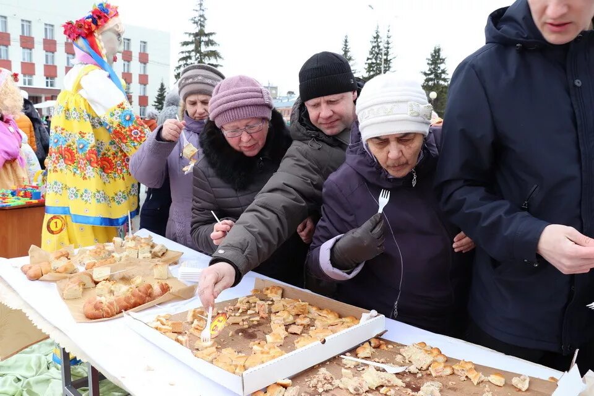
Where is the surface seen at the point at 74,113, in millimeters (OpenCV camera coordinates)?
(-1275, -484, 2584)

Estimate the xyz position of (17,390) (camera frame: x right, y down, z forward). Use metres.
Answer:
(-1.52, 1.05, 2.46)

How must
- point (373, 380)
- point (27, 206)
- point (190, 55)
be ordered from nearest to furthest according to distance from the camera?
point (373, 380)
point (27, 206)
point (190, 55)

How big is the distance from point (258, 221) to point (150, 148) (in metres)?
1.17

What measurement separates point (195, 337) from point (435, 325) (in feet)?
2.67

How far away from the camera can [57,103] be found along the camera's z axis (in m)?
2.64

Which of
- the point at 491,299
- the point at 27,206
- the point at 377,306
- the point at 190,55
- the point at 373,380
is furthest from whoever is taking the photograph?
the point at 190,55

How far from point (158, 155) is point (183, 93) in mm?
406

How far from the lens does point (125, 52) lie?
28.5 m

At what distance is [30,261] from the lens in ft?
6.84

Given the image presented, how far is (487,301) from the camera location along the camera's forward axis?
137cm

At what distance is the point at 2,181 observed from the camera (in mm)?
4391

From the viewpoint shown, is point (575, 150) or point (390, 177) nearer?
point (575, 150)

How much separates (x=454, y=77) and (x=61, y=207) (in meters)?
2.30

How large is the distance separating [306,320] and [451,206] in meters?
0.58

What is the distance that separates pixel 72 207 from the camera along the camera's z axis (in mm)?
2625

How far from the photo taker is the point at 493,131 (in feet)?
4.14

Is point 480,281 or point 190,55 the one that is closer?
point 480,281

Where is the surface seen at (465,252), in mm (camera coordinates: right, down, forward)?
(565, 181, 1511)

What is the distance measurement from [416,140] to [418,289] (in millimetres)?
503

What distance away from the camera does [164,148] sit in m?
2.48

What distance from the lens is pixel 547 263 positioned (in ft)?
4.04

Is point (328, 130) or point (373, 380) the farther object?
point (328, 130)
